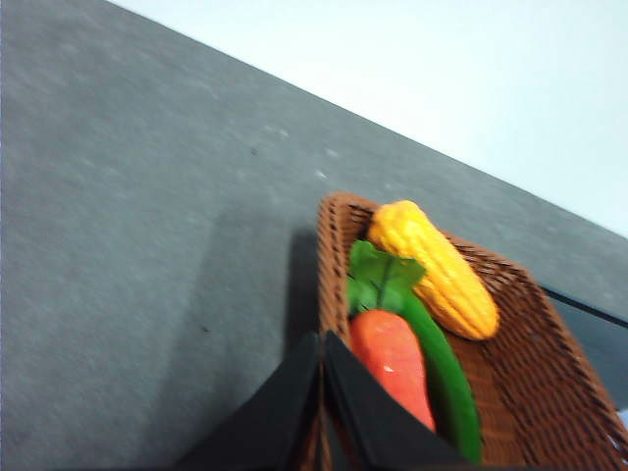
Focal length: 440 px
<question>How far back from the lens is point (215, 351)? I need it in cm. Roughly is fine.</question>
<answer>Close to 25 centimetres.</answer>
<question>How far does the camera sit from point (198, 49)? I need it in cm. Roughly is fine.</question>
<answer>Point (198, 49) sits about 64 centimetres away.</answer>
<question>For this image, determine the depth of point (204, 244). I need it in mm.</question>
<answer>320 millimetres from the camera.</answer>
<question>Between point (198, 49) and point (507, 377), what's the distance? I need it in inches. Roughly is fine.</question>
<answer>Best guess: 23 inches.</answer>
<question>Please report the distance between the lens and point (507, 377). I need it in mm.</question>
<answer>Roughly 324 millimetres from the viewpoint.</answer>
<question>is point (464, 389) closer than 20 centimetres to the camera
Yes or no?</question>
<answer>No</answer>
